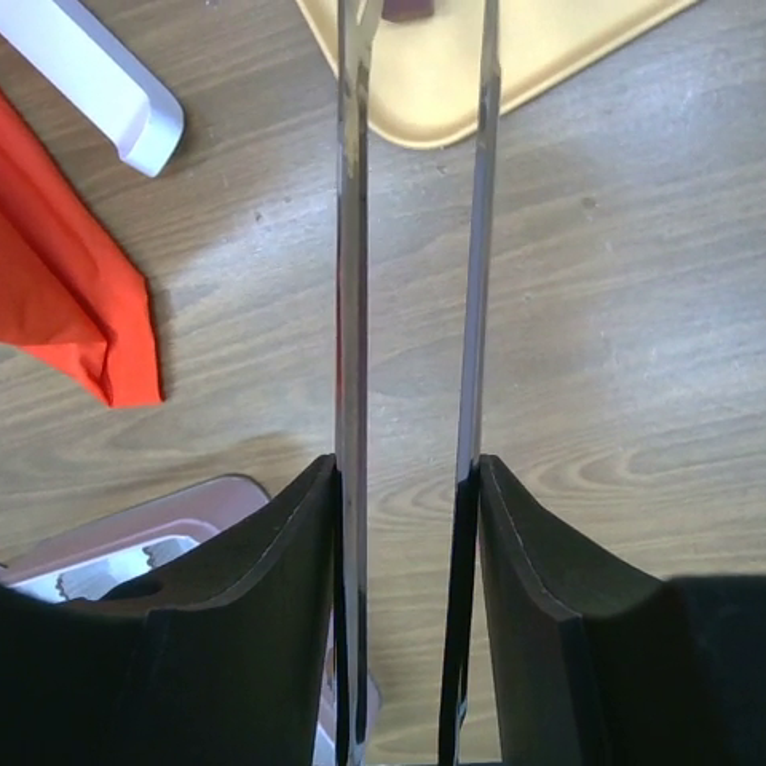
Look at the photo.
the yellow tray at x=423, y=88 distance (gripper tips): 18 centimetres.
